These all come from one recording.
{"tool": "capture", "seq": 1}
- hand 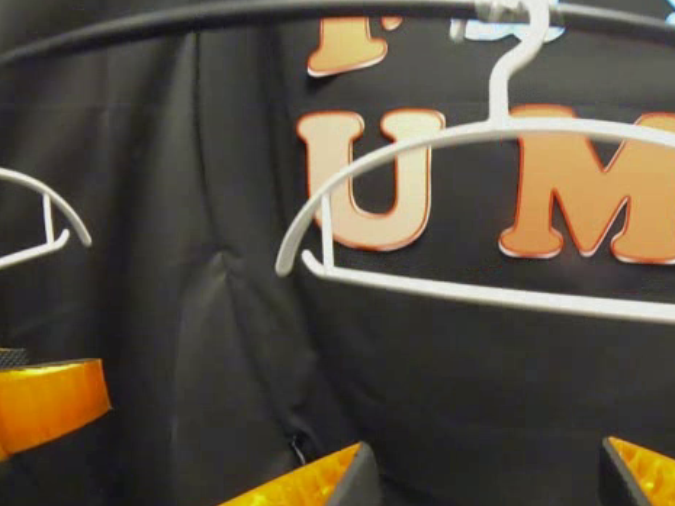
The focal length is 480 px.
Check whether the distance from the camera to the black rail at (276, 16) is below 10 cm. No
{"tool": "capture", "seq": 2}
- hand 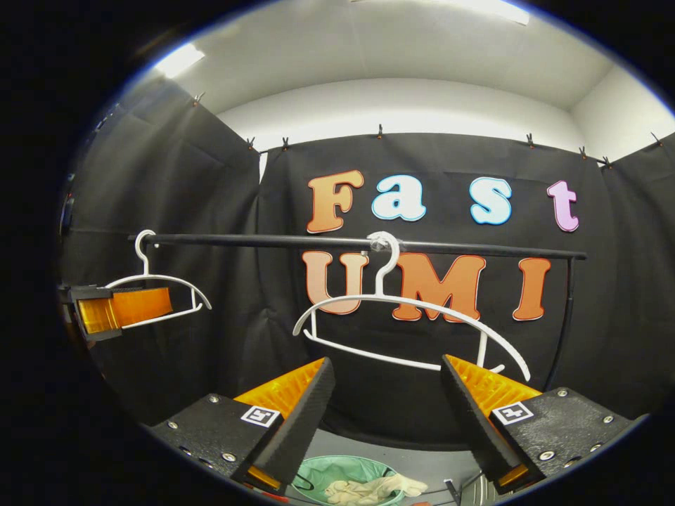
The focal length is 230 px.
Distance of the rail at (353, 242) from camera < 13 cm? No
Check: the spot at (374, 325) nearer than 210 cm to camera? Yes
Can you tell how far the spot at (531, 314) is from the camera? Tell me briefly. Roughly 63.3 cm.
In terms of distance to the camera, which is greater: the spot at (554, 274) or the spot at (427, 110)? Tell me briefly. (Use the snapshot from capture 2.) The spot at (427, 110) is more distant.
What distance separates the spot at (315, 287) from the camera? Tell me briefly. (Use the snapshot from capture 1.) I'd say 106.9 cm.
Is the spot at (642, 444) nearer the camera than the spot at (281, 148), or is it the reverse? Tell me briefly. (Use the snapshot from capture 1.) It's the spot at (642, 444).
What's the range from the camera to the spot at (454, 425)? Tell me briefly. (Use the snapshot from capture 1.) I'd estimate 95.2 cm.
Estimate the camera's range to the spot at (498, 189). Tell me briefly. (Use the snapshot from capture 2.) 77.4 cm, roughly.
